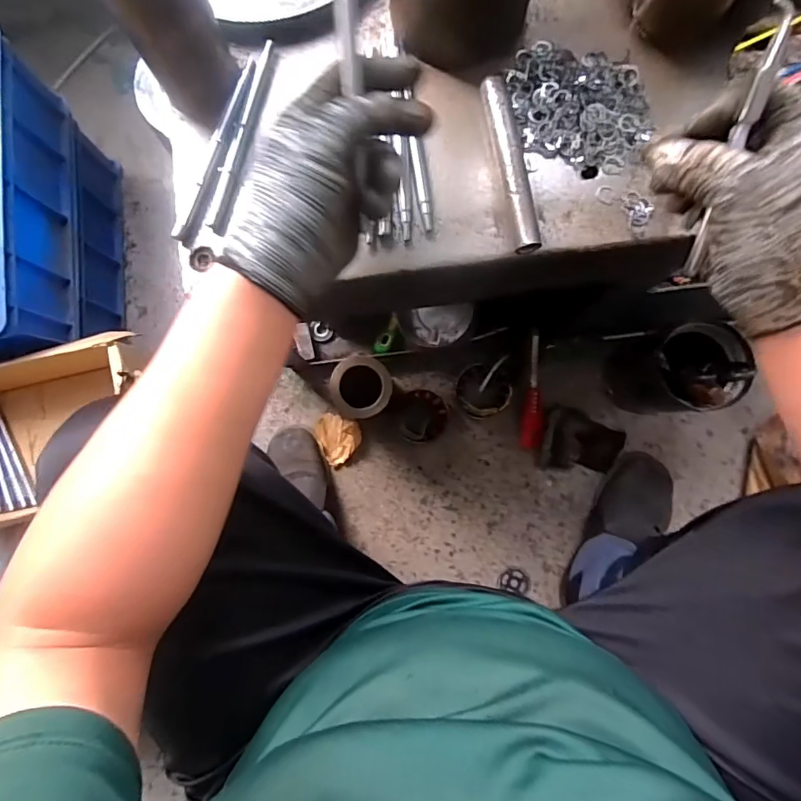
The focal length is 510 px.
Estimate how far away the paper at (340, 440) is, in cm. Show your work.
Opposite edges: (324, 413), (348, 463)
Physical size across the line of sight ≈ 9.0 cm
Apparent size = √((348 − 324)² + (463 − 413)²) = 55 px
Depth = focal length × physical size / apparent size = 510 × 9.0 / 55 = 83.5 cm
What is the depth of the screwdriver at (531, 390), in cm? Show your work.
Opposite edges: (536, 330), (529, 452)
Physical size across the line of sight ≈ 19.5 cm
Apparent size = √((536 − 529)² + (452 − 330)²) = 122 px
Depth = focal length × physical size / apparent size = 510 × 19.5 / 122 = 81.5 cm
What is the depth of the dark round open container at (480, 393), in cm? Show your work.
Opposite edges: (454, 389), (513, 389)
Physical size across the line of sight ≈ 9.4 cm
Apparent size = 513 − 454 = 59 px
Depth = focal length × physical size / apparent size = 510 × 9.4 / 59 = 81.3 cm
